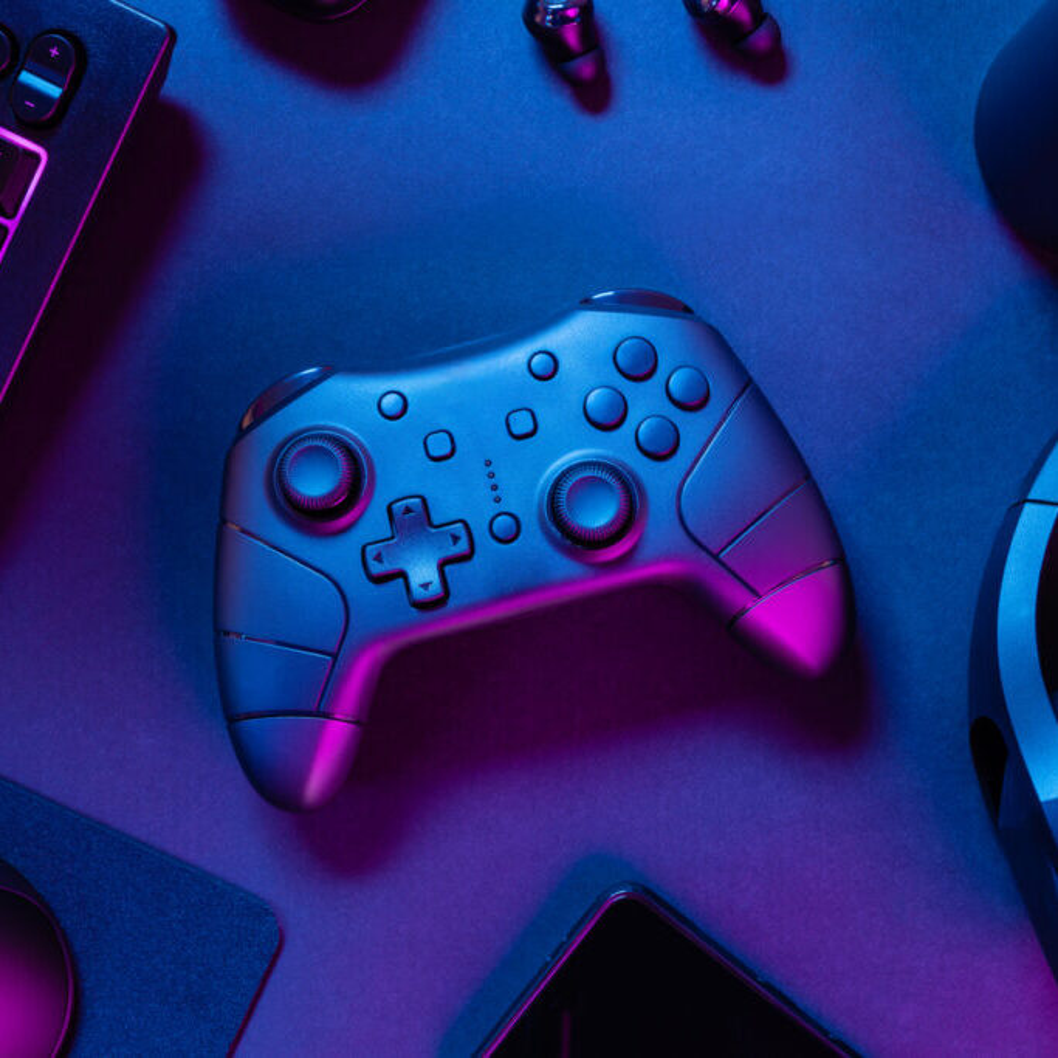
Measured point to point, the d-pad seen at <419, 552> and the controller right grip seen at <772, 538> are 85 millimetres apart.
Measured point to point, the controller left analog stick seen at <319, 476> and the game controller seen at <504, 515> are 45 millimetres apart.
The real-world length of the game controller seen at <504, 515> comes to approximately 142 millimetres.
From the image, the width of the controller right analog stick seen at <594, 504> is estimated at 21 millimetres.
